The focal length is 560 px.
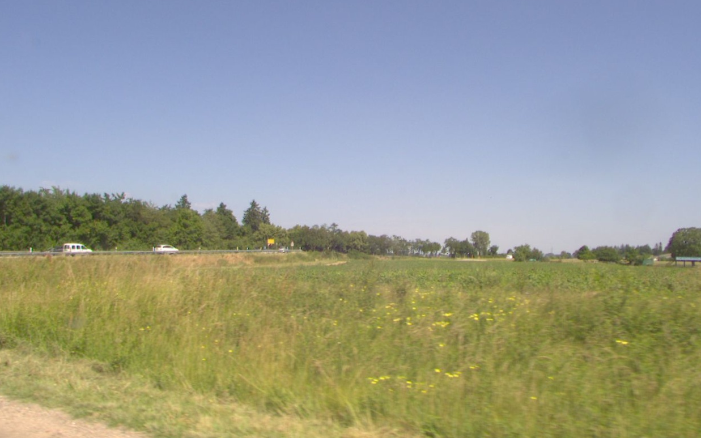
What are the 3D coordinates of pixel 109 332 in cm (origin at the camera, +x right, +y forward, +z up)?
(-350, 807, -159)

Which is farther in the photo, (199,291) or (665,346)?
(199,291)

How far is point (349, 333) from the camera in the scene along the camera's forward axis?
7.69 m

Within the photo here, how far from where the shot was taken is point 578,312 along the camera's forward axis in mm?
7658

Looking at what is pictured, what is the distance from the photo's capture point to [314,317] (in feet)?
30.2

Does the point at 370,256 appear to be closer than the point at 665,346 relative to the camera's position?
No

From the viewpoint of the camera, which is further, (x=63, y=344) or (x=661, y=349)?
(x=63, y=344)

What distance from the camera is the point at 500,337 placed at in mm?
6943

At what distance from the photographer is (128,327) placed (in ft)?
26.7

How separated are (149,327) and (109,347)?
0.90 m

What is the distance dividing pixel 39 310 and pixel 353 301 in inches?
213

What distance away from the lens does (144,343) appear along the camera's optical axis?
318 inches

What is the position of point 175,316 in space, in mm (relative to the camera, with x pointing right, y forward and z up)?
(-2770, 8822, -1496)

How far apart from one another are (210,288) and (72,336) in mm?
2316

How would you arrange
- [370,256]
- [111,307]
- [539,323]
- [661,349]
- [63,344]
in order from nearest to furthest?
1. [661,349]
2. [539,323]
3. [63,344]
4. [111,307]
5. [370,256]

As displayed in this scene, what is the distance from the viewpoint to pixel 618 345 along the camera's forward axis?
23.1 feet

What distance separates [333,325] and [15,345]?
16.6ft

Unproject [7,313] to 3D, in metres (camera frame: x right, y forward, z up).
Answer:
(-6.13, 9.97, -1.62)

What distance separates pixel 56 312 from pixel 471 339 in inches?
270

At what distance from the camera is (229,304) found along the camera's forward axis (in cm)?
1034

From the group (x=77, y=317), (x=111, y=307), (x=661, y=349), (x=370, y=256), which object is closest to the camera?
(x=661, y=349)

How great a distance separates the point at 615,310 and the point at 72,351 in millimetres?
7678

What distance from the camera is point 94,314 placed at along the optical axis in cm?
928
